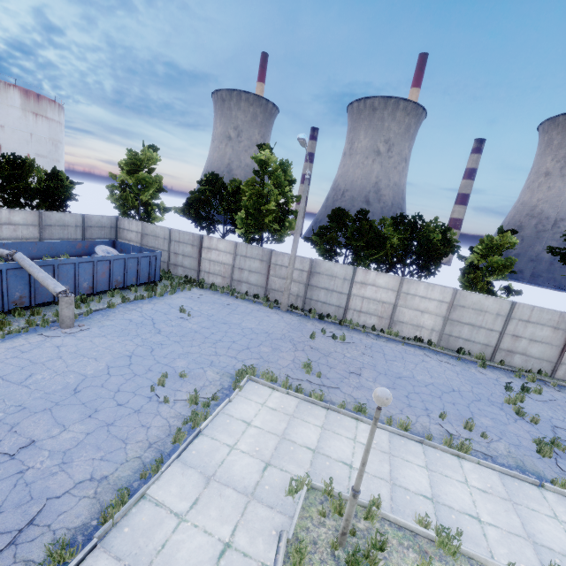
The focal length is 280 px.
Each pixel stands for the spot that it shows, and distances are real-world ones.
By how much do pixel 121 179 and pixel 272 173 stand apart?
14.6 metres

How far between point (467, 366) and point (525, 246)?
273 ft

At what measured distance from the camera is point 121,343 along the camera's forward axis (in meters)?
11.5

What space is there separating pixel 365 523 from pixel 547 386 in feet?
47.2

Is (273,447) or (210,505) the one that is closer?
(210,505)

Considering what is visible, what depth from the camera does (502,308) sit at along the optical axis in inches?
622

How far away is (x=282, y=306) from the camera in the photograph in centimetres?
1880

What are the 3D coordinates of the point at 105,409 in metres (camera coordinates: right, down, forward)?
(-4.97, 3.56, 7.93)

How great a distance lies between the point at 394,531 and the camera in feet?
19.7

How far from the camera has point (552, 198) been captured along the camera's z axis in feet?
244

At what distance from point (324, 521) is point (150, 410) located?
17.6ft

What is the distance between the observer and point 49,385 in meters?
8.50

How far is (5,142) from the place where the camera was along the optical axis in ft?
130

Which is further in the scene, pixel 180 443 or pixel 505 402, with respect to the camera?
pixel 505 402

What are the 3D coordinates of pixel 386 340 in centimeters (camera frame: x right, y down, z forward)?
(619, 345, 1686)

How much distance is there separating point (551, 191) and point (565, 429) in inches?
3643

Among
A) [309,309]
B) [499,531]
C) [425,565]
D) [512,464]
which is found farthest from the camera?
[309,309]

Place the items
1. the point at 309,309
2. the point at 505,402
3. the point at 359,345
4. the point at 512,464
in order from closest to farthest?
the point at 512,464
the point at 505,402
the point at 359,345
the point at 309,309

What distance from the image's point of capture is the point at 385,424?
9305 millimetres

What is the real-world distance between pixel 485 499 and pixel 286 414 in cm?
554

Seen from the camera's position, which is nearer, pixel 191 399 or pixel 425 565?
pixel 425 565

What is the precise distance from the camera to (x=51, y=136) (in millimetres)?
43781

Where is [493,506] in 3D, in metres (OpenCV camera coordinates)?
(5.22, 5.55, 7.04)
